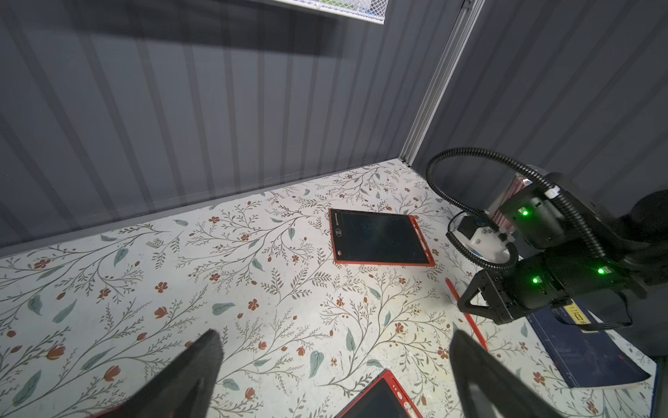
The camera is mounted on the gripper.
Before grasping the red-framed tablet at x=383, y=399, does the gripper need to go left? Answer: no
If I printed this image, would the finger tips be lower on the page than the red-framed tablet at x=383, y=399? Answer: no
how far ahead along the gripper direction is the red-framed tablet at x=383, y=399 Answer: 11.0cm
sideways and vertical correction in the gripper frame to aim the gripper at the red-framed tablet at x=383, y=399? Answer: right by 6.7cm / down by 27.0cm
